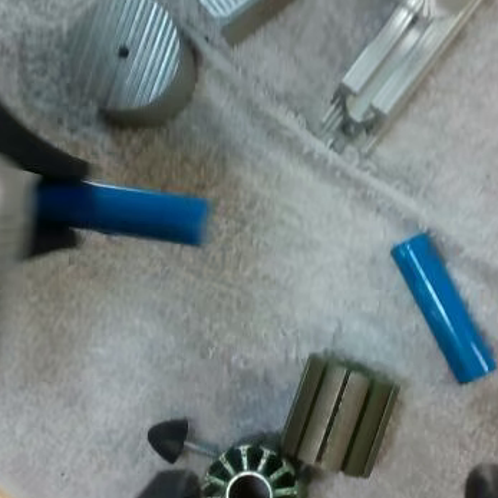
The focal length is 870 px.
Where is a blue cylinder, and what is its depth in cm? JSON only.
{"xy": [471, 360], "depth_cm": 36.0}
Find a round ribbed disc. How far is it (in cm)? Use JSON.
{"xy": [134, 65], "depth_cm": 36.9}
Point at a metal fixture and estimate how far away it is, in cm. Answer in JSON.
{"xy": [335, 431], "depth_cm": 34.3}
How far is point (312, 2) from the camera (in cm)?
39.1
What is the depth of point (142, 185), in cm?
39.6
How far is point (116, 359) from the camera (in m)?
0.394
